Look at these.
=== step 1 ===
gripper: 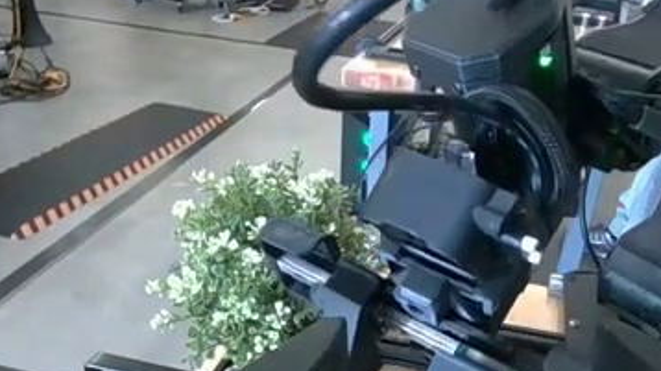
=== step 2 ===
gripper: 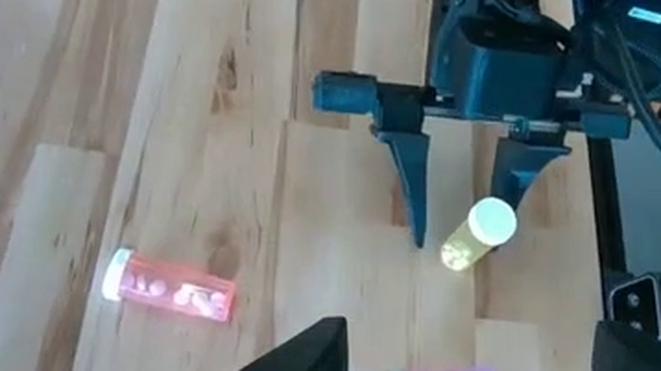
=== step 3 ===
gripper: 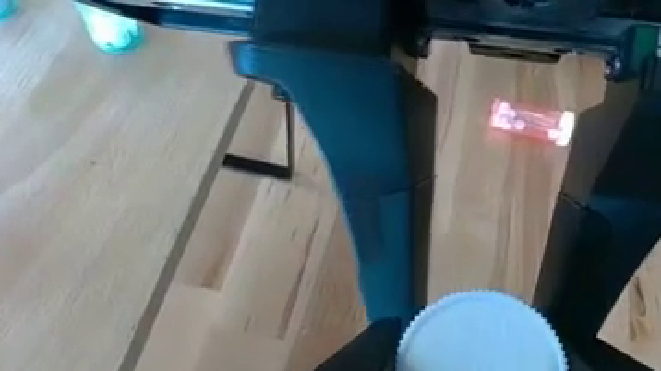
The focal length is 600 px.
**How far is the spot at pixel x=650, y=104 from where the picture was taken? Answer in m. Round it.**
0.1 m

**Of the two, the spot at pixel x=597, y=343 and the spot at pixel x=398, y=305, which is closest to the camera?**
the spot at pixel x=597, y=343

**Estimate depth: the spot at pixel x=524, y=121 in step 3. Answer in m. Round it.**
0.5 m

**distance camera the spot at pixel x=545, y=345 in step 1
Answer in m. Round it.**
0.6 m

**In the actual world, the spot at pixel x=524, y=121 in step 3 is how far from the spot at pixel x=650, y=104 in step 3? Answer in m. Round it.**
0.4 m

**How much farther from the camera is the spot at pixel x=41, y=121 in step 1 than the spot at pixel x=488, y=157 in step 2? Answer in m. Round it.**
2.9 m

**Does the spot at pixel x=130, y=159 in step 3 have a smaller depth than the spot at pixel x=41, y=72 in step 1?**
yes

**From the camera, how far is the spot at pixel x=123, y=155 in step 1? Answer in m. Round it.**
3.0 m

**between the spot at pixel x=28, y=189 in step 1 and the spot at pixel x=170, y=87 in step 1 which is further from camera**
the spot at pixel x=170, y=87 in step 1

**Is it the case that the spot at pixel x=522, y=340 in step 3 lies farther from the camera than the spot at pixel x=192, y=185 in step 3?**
no

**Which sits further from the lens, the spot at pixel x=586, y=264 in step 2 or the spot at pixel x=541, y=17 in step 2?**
the spot at pixel x=586, y=264 in step 2

